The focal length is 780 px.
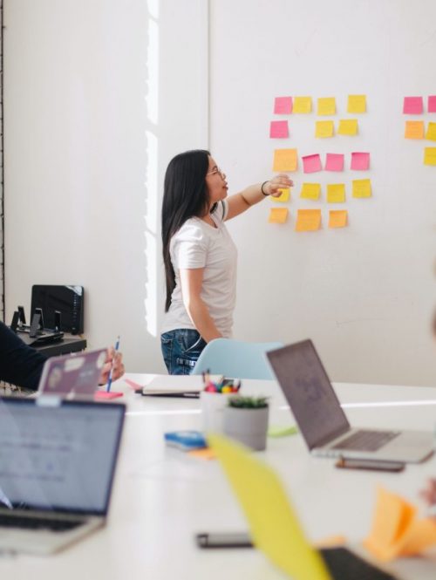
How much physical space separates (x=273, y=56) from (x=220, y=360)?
5.38 ft

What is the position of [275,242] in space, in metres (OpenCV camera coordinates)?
(0.27, -0.22, 3.71)

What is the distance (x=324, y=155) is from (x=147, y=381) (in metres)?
1.61

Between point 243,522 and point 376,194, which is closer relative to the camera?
point 243,522

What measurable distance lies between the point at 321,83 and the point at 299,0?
1.31ft

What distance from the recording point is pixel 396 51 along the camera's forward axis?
3500mm

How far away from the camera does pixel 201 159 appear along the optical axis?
132 inches

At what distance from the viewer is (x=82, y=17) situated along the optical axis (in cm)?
394

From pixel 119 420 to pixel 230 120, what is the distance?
9.24 ft

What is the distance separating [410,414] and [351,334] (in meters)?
1.60

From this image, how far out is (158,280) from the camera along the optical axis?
153 inches

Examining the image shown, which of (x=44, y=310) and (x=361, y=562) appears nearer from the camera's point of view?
(x=361, y=562)

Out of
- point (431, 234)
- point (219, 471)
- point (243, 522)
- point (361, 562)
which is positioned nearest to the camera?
point (361, 562)

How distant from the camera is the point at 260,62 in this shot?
12.1 feet

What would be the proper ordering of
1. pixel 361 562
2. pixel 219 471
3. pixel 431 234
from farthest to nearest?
pixel 431 234 > pixel 219 471 > pixel 361 562

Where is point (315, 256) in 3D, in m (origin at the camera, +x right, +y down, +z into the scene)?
(0.45, -0.16, 3.66)

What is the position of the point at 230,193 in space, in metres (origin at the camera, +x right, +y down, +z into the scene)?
(0.06, -0.46, 3.75)

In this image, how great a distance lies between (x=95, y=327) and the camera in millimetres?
4016

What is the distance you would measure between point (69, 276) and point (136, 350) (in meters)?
0.53

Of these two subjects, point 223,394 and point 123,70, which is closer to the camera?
point 223,394

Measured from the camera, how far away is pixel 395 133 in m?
3.52

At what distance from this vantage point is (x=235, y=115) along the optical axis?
12.3 feet

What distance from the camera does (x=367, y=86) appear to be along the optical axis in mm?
3545
